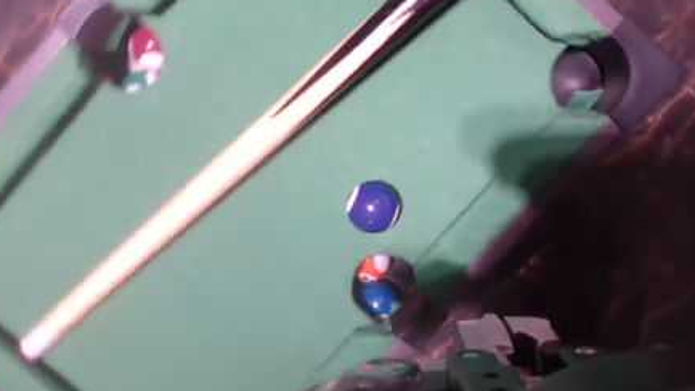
What's the depth of point 585,18 in this frame? Use a full sentence. Answer: Point 585,18 is at a depth of 33.4 cm.
What's the depth of the cue seen at 286,109 in this frame? Use a full sentence. Answer: The cue seen at 286,109 is at a depth of 33.5 cm.
What's the depth of point 400,66 in this frame? Use a full sentence. Answer: Point 400,66 is at a depth of 35.6 cm.
What's the depth of point 199,173 in this frame? Use a full sentence. Answer: Point 199,173 is at a depth of 36.7 cm.
What's the depth of point 214,58 in this frame? Use a full sentence. Answer: Point 214,58 is at a depth of 35.9 cm.
What's the depth of point 106,156 in this frame? Use a full sentence. Answer: Point 106,156 is at a depth of 36.7 cm.
In this picture, how far from the camera is point 113,39? Use a full sentence. Answer: Point 113,39 has a depth from the camera of 36.8 cm.
From point 106,156, how far is the cue seen at 286,109? Use a full sentence. Answer: The straight-line distance between point 106,156 and the cue seen at 286,109 is 9.9 cm.
